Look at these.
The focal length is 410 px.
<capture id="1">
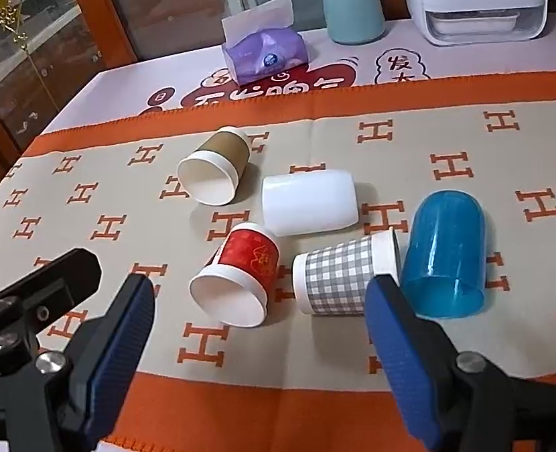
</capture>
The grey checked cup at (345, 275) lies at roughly 31.9cm from the camera.
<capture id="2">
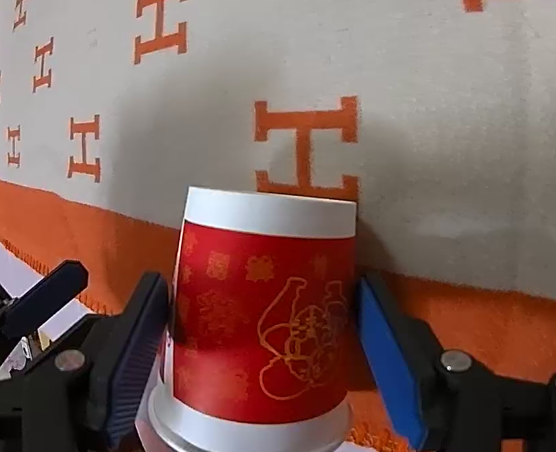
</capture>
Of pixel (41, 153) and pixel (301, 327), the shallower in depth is pixel (301, 327).
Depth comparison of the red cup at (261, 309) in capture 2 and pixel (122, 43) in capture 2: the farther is pixel (122, 43) in capture 2.
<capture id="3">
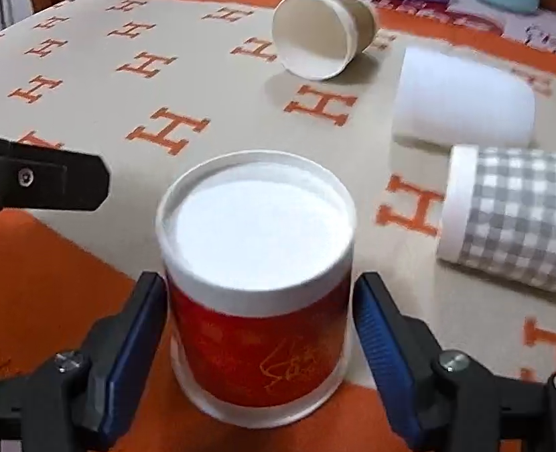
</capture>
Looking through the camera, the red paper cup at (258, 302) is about 9.6cm away.
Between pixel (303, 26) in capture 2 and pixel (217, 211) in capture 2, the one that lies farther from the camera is pixel (303, 26) in capture 2.
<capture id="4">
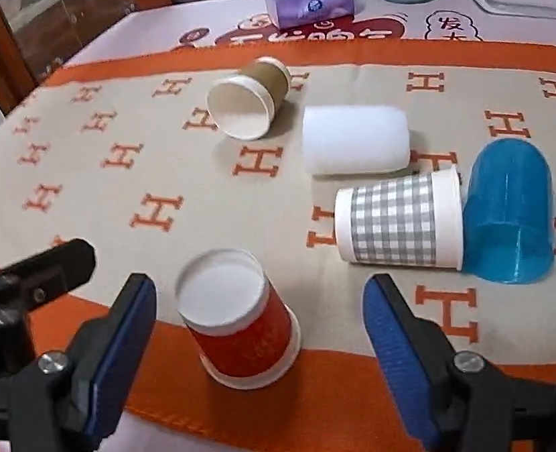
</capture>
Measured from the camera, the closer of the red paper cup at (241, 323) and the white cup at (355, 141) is the red paper cup.
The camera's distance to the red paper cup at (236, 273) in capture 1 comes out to 33.8cm.
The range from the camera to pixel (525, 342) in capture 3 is 15.9cm.
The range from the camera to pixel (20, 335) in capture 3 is 15.9cm.
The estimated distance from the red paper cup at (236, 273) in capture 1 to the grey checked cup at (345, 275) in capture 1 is 8.9cm.
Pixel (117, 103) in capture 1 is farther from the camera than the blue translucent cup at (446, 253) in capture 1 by 47.3cm.
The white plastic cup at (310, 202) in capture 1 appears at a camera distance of 39.7cm.
